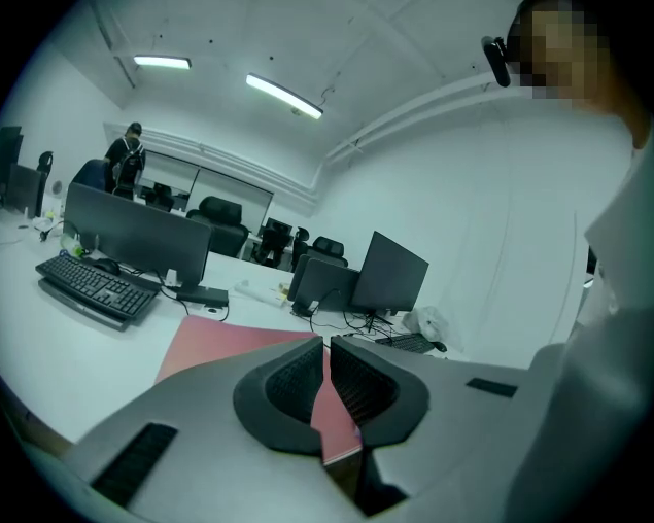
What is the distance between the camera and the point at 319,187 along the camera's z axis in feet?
11.052

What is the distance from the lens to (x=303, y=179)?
3008 millimetres

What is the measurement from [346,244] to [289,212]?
1.905 m

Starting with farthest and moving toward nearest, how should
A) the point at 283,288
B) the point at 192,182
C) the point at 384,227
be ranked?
the point at 192,182 → the point at 384,227 → the point at 283,288

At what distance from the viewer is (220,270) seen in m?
0.774

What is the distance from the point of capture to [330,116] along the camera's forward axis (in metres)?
2.168

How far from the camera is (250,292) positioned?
646 mm

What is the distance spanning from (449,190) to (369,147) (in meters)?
1.987

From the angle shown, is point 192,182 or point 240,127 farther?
point 192,182

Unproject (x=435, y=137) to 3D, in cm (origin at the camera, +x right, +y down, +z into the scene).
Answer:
(126.2, -145.0, 130.0)

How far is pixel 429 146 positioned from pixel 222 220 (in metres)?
2.271

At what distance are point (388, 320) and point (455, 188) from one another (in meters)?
1.283

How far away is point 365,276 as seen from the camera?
684 millimetres

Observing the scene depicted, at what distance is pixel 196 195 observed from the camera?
259.0 cm

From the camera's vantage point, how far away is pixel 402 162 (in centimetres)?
169.1

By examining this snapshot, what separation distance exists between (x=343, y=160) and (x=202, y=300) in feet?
11.755

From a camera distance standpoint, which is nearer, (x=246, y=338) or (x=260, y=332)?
(x=246, y=338)

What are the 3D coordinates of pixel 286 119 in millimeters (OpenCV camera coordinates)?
(-802, -2834, 2409)

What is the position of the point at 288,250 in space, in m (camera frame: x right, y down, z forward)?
(-0.789, -0.224, 3.155)

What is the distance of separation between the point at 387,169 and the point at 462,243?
1483 mm

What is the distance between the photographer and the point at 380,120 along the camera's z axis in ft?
4.969

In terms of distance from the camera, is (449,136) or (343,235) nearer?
(449,136)

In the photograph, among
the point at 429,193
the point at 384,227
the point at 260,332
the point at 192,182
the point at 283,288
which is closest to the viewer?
the point at 260,332
